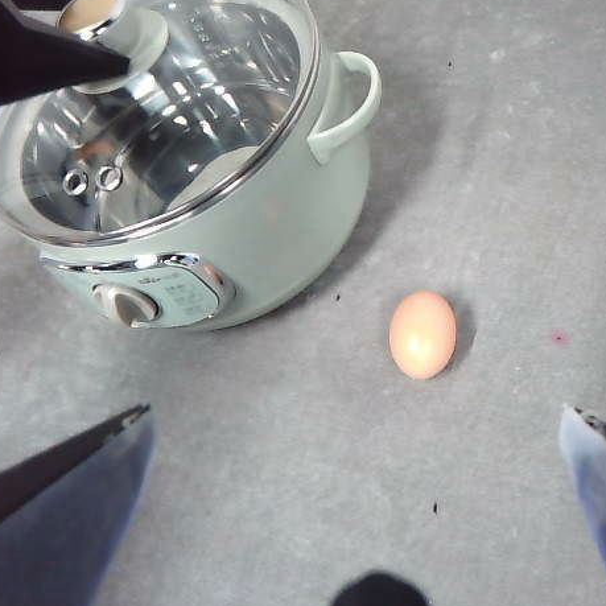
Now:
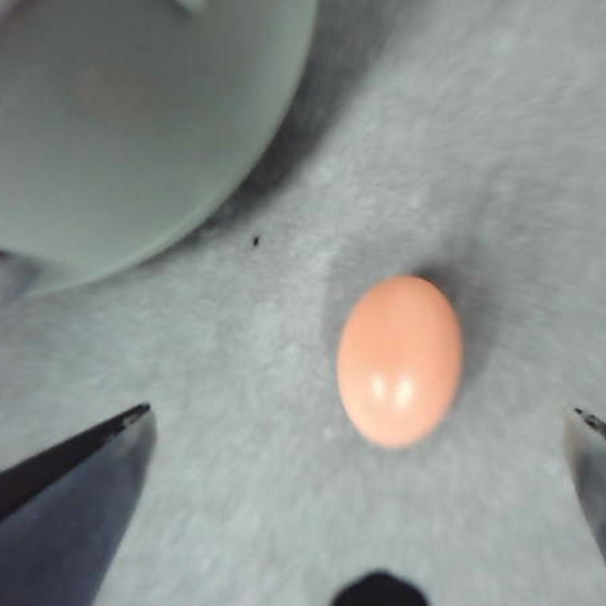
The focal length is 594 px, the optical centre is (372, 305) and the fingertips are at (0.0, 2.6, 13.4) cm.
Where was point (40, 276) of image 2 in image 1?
[236, 298]
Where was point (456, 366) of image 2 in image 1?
[454, 337]
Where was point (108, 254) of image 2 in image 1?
[268, 289]
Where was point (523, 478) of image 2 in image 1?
[499, 397]
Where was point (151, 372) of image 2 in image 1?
[279, 374]
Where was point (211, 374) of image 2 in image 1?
[315, 369]
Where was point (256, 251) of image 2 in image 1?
[339, 302]
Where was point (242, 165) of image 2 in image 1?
[332, 251]
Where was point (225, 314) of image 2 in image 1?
[322, 337]
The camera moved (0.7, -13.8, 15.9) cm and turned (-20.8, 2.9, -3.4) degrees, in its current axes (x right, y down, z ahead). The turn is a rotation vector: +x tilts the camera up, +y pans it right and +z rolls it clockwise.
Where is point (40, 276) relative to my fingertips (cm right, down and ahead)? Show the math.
Same point in image 1: (236, 298)
Lens distortion: small
Without the rotation = (236, 298) rotated by (20.8, -2.9, 3.4) degrees = (199, 60)
Disparity in y = 60 − 276 = -216 px
Pixels from centre = 60 − 305 = -245 px
Depth = (focal length × move down − pixels from centre × move ahead) ÷ disparity = (594 × (-13.8) − (-245) × 15.9) ÷ (-216) = (-8197.2 − (-3895.5)) ÷ (-216) = -4301.7 ÷ (-216) = 19.9 cm
Right of the camera = (x − centre x) × depth ÷ focal length = (40 − 372) × 19.9 ÷ 594 = -11.1 cm
Down from the camera = (y − centre y) × depth ÷ focal length = (276 − 305) × 19.9 ÷ 594 = -1.0 cm
Offset = (right, down, depth) − fingertips = (-11.1, -1.0, 19.9) − (0.0, 2.6, 13.4) = (-11.1, -3.6, 6.5) cm
If I closed now, would that point be between the fingertips? no
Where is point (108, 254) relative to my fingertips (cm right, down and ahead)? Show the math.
Same point in image 1: (268, 289)
Lens distortion: small
Without the rotation = (268, 289) rotated by (20.8, -2.9, 3.4) degrees = (234, 51)
Disparity in y = 51 − 254 = -203 px
Pixels from centre = 51 − 305 = -254 px
Depth = (focal length × move down − pixels from centre × move ahead) ÷ disparity = (594 × (-13.8) − (-254) × 15.9) ÷ (-203) = (-8197.2 − (-4038.6)) ÷ (-203) = -4158.6 ÷ (-203) = 20.5 cm
Right of the camera = (x − centre x) × depth ÷ focal length = (108 − 372) × 20.5 ÷ 594 = -9.1 cm
Down from the camera = (y − centre y) × depth ÷ focal length = (254 − 305) × 20.5 ÷ 594 = -1.8 cm
Offset = (right, down, depth) − fingertips = (-9.1, -1.8, 20.5) − (0.0, 2.6, 13.4) = (-9.1, -4.4, 7.1) cm
If I closed now, would that point be between the fingertips? no
